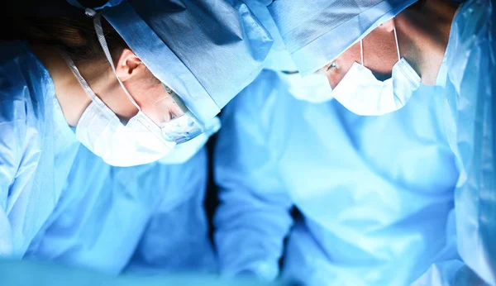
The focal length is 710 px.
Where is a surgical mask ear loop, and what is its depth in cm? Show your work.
Pixel: (109, 57)
Endpoints: (93, 19), (140, 111)
Apparent span = sqrt((140 - 93)^2 + (111 - 19)^2) = 103 px
Actual span: about 14.5 cm
Depth = focal length * actual span / apparent span = 710 * 14.5 / 103 = 100.0 cm
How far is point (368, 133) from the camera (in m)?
1.21
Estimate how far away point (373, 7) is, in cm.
97.4
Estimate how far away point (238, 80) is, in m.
1.05
